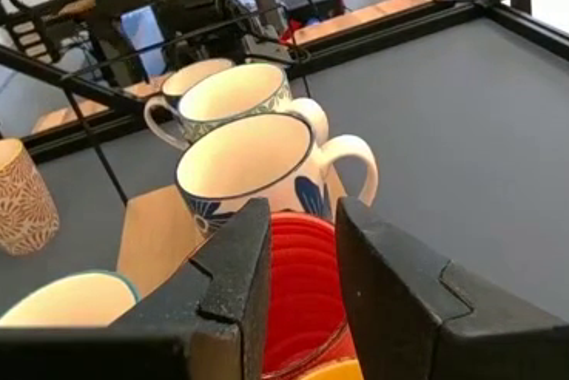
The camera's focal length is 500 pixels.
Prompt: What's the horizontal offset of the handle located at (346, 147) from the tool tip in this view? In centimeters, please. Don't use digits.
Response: Three centimetres right.

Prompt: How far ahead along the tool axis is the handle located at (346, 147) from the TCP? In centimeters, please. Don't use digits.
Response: Eighteen centimetres.

